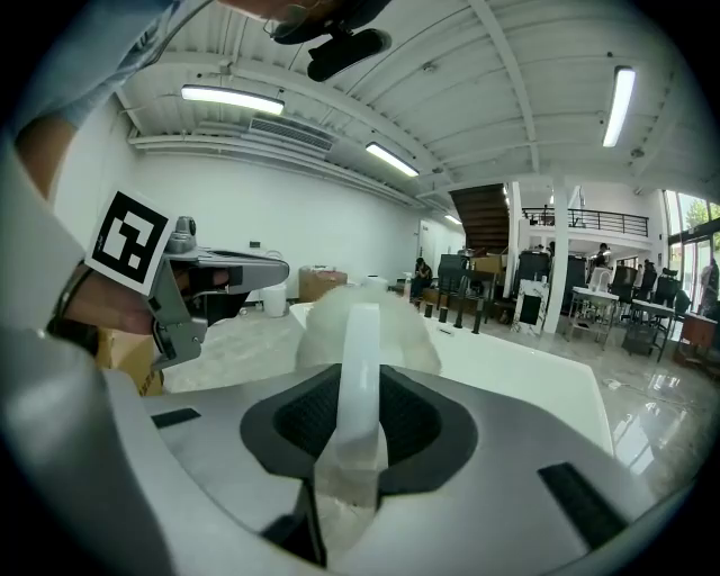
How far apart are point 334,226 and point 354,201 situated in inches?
30.51

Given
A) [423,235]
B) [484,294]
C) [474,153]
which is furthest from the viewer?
[423,235]

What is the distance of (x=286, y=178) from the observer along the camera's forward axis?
2669 millimetres

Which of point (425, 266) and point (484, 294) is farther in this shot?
point (425, 266)

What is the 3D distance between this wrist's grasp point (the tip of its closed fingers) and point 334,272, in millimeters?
2760

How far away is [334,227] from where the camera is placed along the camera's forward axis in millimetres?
3375

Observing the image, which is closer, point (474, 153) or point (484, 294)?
point (474, 153)

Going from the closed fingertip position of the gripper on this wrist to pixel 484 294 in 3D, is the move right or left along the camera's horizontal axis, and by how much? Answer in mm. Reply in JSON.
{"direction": "right", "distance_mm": 2392}

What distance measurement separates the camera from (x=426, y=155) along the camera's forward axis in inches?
93.47

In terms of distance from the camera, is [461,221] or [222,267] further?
[461,221]

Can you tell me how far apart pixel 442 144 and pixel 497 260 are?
215.2 centimetres

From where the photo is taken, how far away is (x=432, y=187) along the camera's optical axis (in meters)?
3.57

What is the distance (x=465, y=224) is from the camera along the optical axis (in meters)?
4.01

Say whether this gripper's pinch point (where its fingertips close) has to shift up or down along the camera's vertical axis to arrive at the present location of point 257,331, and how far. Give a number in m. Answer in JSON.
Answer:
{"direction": "down", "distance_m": 0.550}

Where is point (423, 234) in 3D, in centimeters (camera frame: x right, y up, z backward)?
(192.8, 143.1, -498.5)

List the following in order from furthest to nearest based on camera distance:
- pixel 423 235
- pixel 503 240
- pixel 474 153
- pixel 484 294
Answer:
pixel 423 235 > pixel 503 240 > pixel 484 294 > pixel 474 153

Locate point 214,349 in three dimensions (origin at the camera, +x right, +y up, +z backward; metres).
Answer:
(-1.439, -0.672, -1.301)

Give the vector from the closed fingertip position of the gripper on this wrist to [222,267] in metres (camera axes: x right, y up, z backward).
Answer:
(-0.130, 0.067, -0.035)

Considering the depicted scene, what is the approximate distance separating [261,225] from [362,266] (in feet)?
7.41

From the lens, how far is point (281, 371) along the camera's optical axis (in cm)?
119.4

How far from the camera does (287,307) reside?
9.134 feet

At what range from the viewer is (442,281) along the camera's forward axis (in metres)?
3.13

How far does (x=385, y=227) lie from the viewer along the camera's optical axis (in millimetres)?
4156

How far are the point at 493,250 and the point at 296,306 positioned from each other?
4.83 metres

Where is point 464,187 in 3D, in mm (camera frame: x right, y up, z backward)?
(2150, 1955, -2980)

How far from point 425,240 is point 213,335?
547.3 centimetres

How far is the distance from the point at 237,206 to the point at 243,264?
10.162ft
